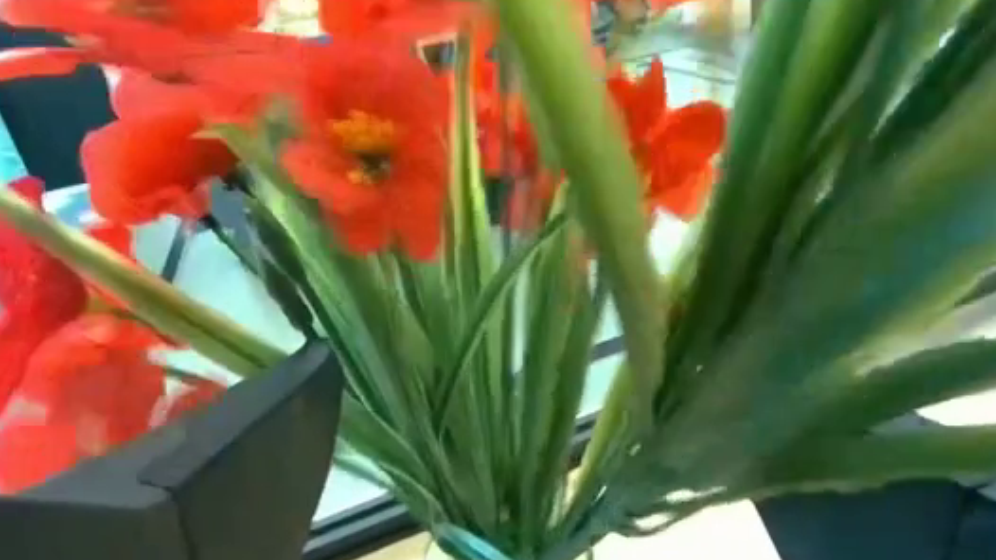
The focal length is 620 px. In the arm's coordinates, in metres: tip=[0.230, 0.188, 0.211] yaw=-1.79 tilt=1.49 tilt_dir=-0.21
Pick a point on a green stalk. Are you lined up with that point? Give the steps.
Green stalk: at (614, 216)
Spot straight below the gripper: (542, 466)
Offset right in the picture: about 0.013 m
Offset up in the picture: about -0.016 m (measured parallel to the ground, though from here the point appears above the landing spot)
Picture right, in the arm's axes = (cos(yaw), sin(yaw)) = (cos(-1.79), sin(-1.79)) = (-0.217, -0.976)
Picture up, in the arm's axes = (-sin(yaw), cos(yaw)) = (0.976, -0.217)
Move = offset right * picture right + offset up * picture up = 0.013 * (-0.217, -0.976) + (-0.016) * (0.976, -0.217) = (-0.018, -0.009) m
New position = tip + move = (0.230, 0.188) + (-0.018, -0.009) = (0.212, 0.179) m
Length of the move = sqrt((-0.018)^2 + (-0.009)^2) = 0.02012 m
Lined up (within 0.02 m)? 0.02012 >= 0.02, so no
